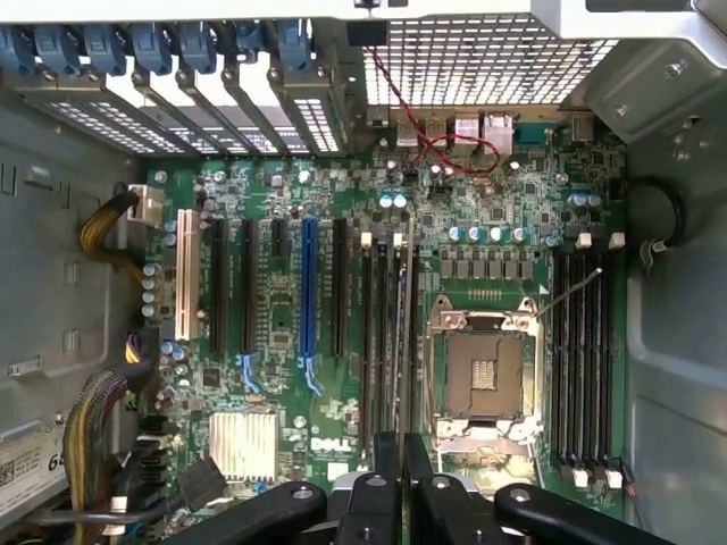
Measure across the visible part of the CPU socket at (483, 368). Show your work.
Physical size ≈ 7.6 cm
Opposite edges: (482, 425), (485, 310)
Size in the image = sqrt((485 - 482)^2 + (425 - 310)^2) = 115 px
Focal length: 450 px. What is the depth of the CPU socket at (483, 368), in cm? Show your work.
Distance = focal length * physical size / size in the image = 450 * 7.6 / 115 = 29.7 cm
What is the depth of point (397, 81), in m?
0.231
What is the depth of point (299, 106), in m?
0.214
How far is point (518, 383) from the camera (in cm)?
29.2
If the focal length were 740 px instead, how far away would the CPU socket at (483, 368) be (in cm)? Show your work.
Distance = focal length * physical size / size in the image = 740 * 7.6 / 115 = 48.9 cm
